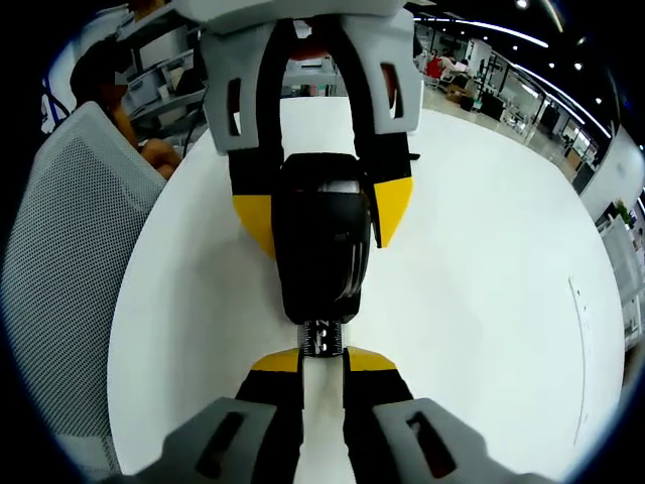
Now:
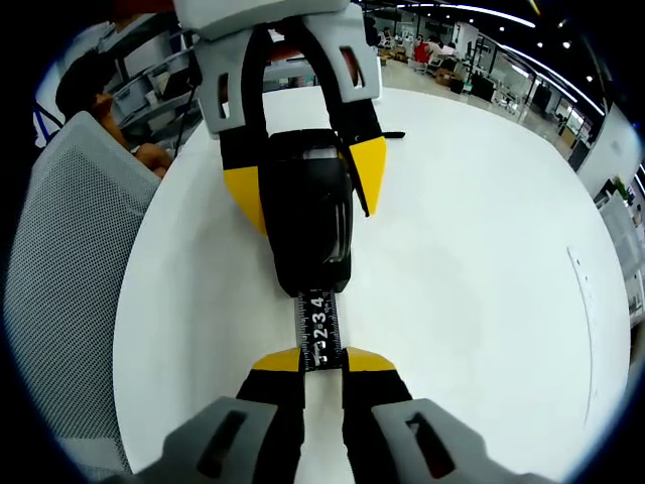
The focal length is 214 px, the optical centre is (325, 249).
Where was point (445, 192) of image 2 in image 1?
[454, 217]
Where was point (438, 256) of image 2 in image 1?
[444, 283]
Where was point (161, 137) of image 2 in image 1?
[170, 133]
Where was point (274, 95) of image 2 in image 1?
[290, 103]
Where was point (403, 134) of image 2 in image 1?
[418, 156]
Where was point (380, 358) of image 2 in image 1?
on the gripper
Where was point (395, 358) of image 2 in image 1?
hidden
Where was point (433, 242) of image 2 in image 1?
[440, 269]
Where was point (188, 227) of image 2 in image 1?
[193, 233]
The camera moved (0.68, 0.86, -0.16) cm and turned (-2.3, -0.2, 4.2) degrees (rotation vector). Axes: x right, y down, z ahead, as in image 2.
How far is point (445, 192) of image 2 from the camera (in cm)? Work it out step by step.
Same point in image 1: (454, 217)
Lens distortion: too large to triangulate
Depth by eye ≈ 19.2 cm
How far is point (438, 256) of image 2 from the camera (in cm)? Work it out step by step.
Same point in image 1: (444, 283)
Lens distortion: too large to triangulate
Depth by eye ≈ 15.5 cm
